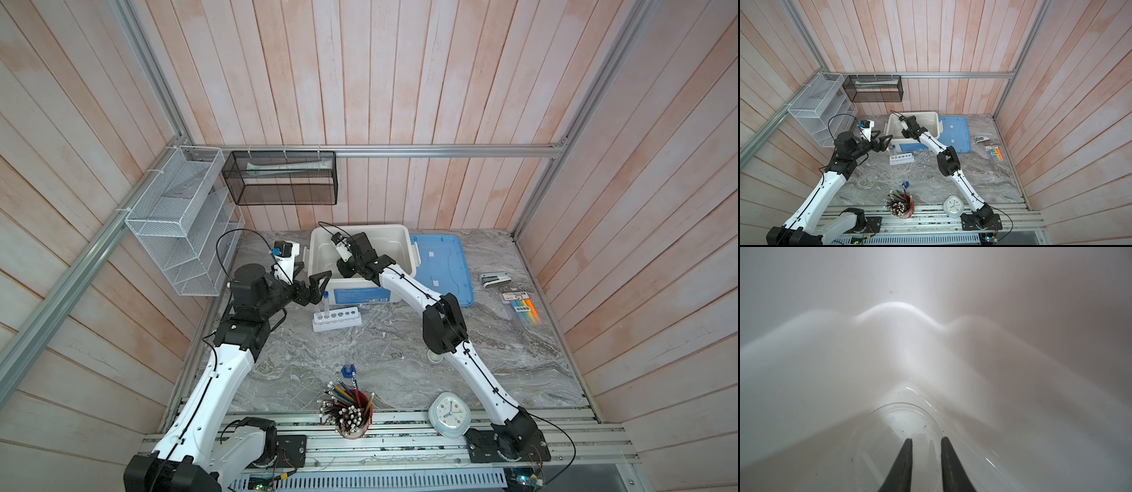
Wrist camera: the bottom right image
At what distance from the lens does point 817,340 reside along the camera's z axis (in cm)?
6.1

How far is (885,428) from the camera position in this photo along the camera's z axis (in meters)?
0.143

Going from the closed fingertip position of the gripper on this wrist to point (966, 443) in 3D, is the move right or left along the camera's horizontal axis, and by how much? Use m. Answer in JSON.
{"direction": "right", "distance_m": 0.042}

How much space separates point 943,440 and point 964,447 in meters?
0.064

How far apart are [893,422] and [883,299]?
11.7 centimetres

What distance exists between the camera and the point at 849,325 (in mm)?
68

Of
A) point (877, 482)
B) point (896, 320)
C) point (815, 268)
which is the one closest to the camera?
point (815, 268)

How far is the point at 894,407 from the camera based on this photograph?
0.498 feet

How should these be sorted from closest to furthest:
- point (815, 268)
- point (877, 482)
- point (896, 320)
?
point (815, 268)
point (896, 320)
point (877, 482)

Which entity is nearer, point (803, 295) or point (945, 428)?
point (803, 295)

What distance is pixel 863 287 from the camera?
0.203 feet

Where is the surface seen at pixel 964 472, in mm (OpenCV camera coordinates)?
(18, 46, 64)

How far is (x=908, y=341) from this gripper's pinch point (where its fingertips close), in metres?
0.068

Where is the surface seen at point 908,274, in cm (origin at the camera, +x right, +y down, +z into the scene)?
(-0.8, -3.9, 6.1)

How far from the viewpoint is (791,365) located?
6.0 centimetres

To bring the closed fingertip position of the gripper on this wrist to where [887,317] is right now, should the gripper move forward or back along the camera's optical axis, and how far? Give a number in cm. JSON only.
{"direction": "back", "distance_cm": 1.7}

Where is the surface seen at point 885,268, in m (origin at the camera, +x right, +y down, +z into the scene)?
(-0.018, -0.041, 0.060)

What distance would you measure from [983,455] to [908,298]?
0.146m

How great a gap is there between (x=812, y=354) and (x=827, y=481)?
0.123m

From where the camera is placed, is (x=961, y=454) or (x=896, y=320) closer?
(x=896, y=320)

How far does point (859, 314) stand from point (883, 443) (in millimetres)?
119

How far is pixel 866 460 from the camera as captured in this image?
0.131 metres

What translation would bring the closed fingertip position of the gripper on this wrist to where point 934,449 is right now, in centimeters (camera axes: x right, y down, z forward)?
(0.9, 2.7, 4.2)

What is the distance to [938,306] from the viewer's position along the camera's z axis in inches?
2.53

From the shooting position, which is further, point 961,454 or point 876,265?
point 961,454

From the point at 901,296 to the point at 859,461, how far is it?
0.142 m

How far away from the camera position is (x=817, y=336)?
0.198 feet
